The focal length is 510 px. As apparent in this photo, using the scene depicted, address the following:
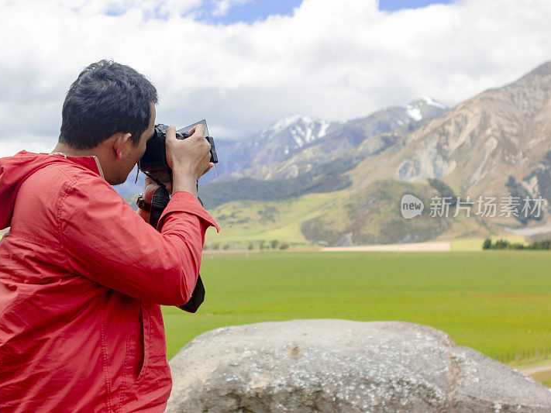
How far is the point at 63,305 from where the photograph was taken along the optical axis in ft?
4.72

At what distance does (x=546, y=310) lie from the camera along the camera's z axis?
1250cm

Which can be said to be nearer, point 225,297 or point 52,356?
point 52,356

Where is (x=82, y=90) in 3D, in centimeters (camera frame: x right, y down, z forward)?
(-59, -35, 154)

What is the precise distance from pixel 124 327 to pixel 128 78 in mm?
765

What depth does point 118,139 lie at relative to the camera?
1.60 metres

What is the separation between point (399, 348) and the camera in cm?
491

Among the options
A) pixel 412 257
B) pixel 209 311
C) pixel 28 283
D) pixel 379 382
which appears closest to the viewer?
pixel 28 283

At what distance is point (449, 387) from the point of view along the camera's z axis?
4583mm

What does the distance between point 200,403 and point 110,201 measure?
355cm

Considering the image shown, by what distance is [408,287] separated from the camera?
17.7 m

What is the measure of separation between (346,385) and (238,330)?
165 centimetres

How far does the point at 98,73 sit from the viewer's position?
1.57 meters

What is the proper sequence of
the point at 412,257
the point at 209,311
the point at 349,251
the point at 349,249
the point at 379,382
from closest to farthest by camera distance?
1. the point at 379,382
2. the point at 209,311
3. the point at 412,257
4. the point at 349,251
5. the point at 349,249

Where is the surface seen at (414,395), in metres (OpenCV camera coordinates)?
(1.21, 1.65, 4.50)

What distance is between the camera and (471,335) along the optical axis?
33.1 feet

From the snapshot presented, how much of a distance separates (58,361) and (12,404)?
0.23 m

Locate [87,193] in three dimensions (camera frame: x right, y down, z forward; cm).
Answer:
(-51, -4, 138)

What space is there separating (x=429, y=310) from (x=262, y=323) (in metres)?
8.22

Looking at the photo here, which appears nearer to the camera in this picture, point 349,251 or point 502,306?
point 502,306

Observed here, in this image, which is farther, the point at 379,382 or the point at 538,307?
the point at 538,307

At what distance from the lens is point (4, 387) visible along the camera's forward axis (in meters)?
1.52

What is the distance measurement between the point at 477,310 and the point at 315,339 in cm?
888
